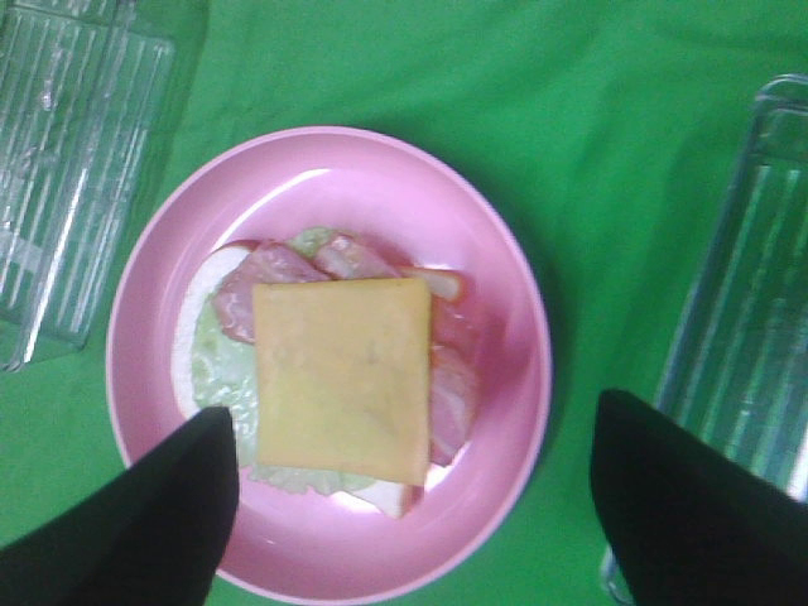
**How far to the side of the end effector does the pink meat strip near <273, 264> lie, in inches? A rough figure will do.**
2 in left

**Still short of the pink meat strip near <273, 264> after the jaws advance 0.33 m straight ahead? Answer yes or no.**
no

